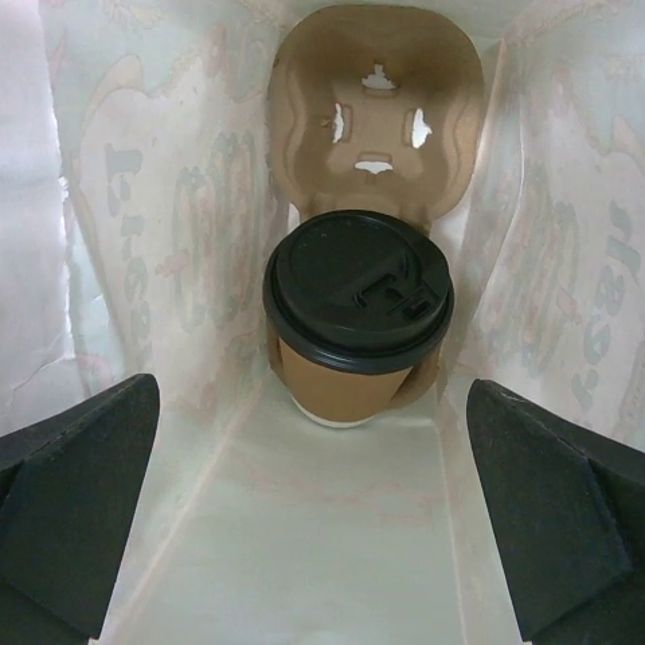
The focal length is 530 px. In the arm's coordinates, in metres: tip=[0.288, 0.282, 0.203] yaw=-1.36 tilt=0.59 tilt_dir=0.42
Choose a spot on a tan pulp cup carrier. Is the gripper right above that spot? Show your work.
Tan pulp cup carrier: pixel (367, 77)
Where the gripper would land: (338, 315)
Offset right in the image ≈ 0.005 m
Offset up in the image ≈ 0.102 m
Image right, in the arm's axes = (cos(yaw), sin(yaw)) = (cos(-1.36), sin(-1.36)) = (0.209, -0.978)
Image up, in the arm's axes = (-sin(yaw), cos(yaw)) = (0.978, 0.209)
Move = offset right * image right + offset up * image up = 0.005 * (0.209, -0.978) + 0.102 * (0.978, 0.209) = (0.101, 0.016) m
Target = tip + move = (0.288, 0.282) + (0.101, 0.016) = (0.389, 0.298) m
Length of the move = sqrt(0.101^2 + 0.016^2) = 0.102 m
Lined up (within 0.02 m)? 0.102 >= 0.02, so no
